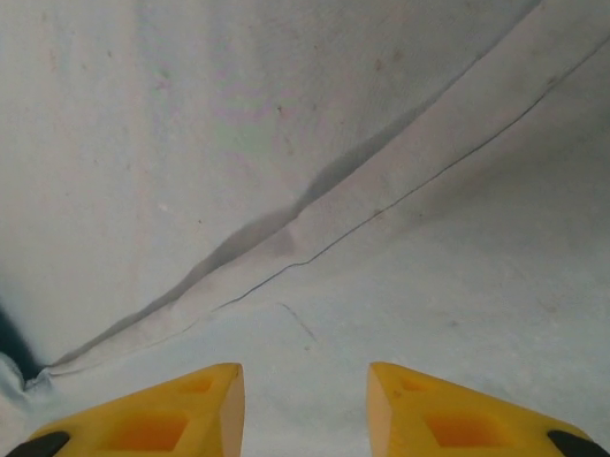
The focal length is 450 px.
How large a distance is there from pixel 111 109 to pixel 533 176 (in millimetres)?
159

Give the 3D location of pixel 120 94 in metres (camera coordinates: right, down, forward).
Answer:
(-0.074, -0.053, 0.177)

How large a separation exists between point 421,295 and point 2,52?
217 mm

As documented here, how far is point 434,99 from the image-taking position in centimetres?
11.7

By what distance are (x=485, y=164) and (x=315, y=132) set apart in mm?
50

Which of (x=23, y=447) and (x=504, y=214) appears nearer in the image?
(x=23, y=447)

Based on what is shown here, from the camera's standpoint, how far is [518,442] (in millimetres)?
62

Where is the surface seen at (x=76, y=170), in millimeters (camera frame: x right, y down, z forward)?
(-109, -27, 212)

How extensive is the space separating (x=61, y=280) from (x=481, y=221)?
23.6 centimetres

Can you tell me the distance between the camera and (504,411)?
2.76 inches

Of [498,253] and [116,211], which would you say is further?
[116,211]

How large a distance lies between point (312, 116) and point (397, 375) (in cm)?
8.3

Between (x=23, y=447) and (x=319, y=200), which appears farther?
(x=319, y=200)

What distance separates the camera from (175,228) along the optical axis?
0.190 metres

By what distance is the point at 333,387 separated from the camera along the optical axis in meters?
0.178

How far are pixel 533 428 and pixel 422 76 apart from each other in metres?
0.085

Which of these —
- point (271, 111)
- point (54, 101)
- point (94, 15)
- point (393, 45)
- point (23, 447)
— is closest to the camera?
point (23, 447)

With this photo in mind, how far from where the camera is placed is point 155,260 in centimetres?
20.6

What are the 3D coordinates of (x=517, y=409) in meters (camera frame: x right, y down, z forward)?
(0.033, 0.028, 0.071)

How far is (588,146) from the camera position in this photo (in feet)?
0.338

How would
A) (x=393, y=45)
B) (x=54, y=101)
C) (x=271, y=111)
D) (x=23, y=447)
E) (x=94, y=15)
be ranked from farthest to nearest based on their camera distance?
(x=54, y=101)
(x=94, y=15)
(x=271, y=111)
(x=393, y=45)
(x=23, y=447)

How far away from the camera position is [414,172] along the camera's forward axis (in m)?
0.127

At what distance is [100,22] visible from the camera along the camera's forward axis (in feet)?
0.549
